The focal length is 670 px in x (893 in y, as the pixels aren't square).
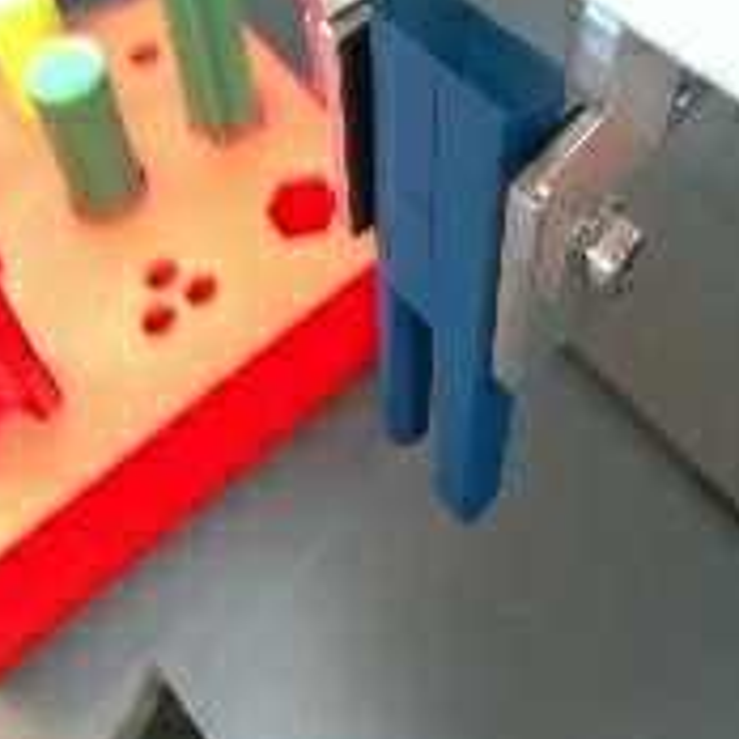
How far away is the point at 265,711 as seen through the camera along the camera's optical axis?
25.4 centimetres

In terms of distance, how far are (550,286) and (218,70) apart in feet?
0.825

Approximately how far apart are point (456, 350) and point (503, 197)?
3.5 cm

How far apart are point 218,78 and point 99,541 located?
16.9 cm

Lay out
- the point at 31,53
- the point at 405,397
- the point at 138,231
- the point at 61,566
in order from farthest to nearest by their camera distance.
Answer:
the point at 31,53 > the point at 138,231 > the point at 61,566 > the point at 405,397

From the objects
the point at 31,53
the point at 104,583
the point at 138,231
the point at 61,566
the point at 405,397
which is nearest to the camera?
the point at 405,397

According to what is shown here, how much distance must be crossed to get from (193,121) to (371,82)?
0.781ft

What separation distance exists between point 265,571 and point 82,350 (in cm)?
10.2

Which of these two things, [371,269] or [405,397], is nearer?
[405,397]

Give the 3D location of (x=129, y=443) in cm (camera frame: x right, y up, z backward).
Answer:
(-9.0, -2.1, -25.6)

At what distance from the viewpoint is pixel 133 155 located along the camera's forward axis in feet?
1.048

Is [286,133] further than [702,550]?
Yes

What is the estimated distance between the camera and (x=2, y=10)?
322 mm

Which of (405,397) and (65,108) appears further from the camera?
(65,108)

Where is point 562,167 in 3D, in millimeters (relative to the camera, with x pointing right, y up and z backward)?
(31, 24, -104)

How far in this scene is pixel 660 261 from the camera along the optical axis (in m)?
0.292

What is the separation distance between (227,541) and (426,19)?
0.212 metres

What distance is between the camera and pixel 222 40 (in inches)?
12.47

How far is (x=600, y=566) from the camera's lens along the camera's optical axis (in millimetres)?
272

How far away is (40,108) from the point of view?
286mm

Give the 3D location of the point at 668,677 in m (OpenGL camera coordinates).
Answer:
(0.117, -0.090, -0.248)

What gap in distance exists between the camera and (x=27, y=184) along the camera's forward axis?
335mm

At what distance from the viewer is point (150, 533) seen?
28.6cm
